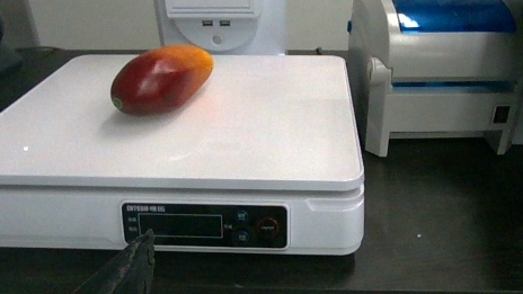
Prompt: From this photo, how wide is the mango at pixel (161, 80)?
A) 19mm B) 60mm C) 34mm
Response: B

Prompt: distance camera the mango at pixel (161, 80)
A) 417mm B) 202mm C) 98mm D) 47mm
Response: A

